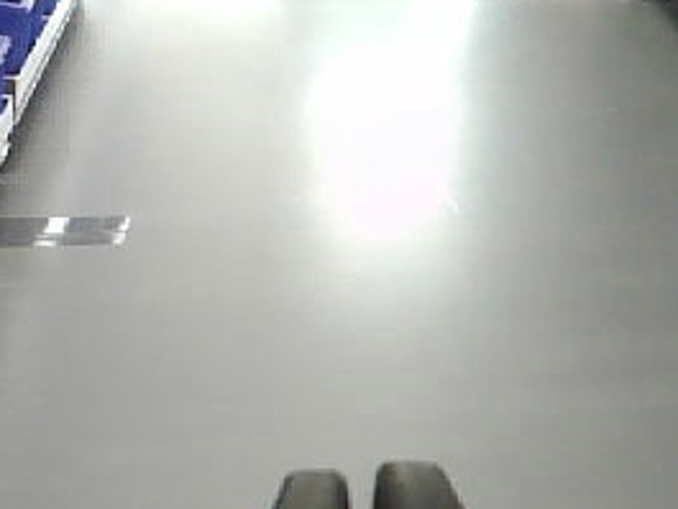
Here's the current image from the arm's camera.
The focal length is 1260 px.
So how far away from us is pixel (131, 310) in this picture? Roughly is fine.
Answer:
2.2 metres
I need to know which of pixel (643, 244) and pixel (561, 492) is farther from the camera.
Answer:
pixel (643, 244)
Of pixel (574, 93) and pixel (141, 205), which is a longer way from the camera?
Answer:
pixel (574, 93)
